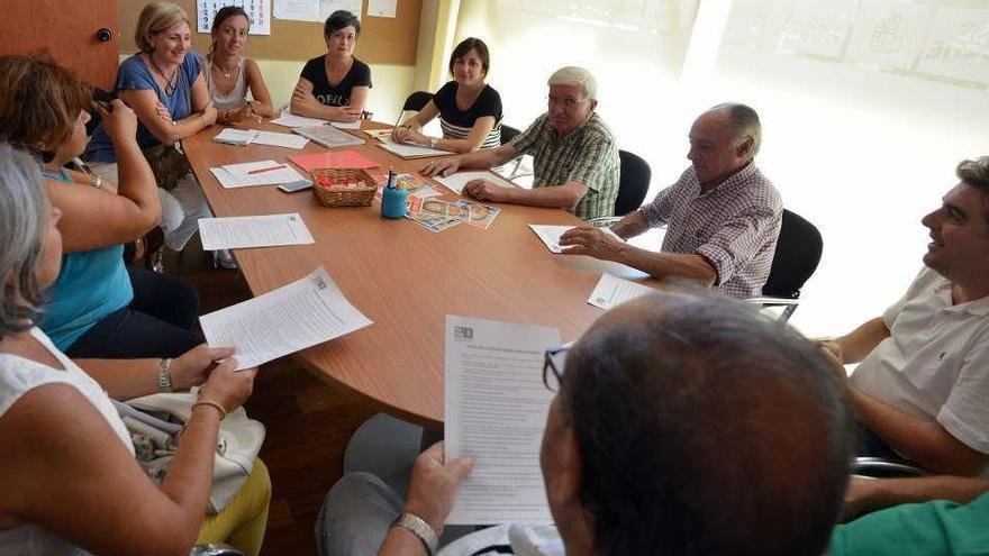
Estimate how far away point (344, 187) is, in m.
1.989
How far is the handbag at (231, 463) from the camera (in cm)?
110.4
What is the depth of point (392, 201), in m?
1.950
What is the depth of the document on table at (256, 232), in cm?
172.7
